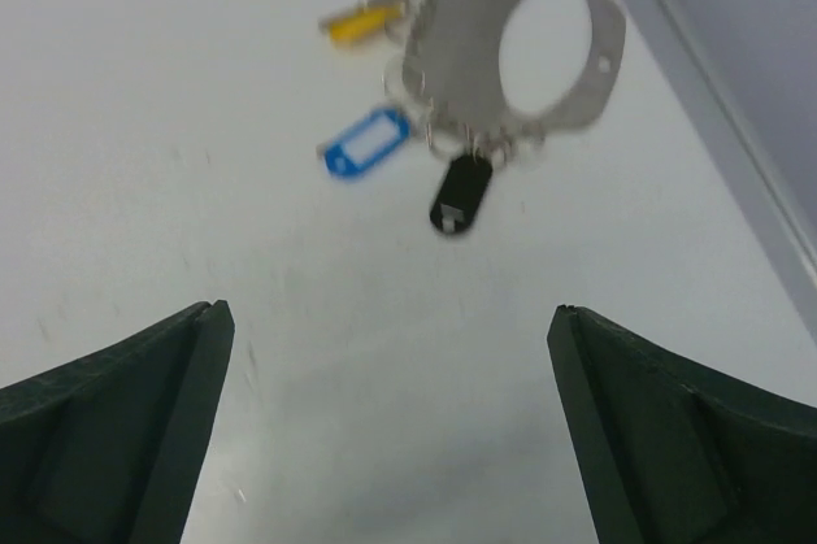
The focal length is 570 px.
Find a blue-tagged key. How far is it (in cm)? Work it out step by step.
Pixel: (369, 142)
Endpoints: (329, 169), (406, 116)
Size in the image = sqrt((406 - 329)**2 + (169 - 116)**2) = 93 px
Real size ~ 5.0 cm
Distance from the camera = focal length * real size / size in the image = 570 * 5.0 / 93 = 30.6 cm
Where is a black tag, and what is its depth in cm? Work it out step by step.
Pixel: (456, 204)
Endpoints: (441, 187), (480, 203)
Size in the image = sqrt((480 - 441)**2 + (203 - 187)**2) = 42 px
Real size ~ 2.1 cm
Distance from the camera = focal length * real size / size in the image = 570 * 2.1 / 42 = 28.5 cm
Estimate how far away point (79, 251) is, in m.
0.252
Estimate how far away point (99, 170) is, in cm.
26.8
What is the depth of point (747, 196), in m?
0.316
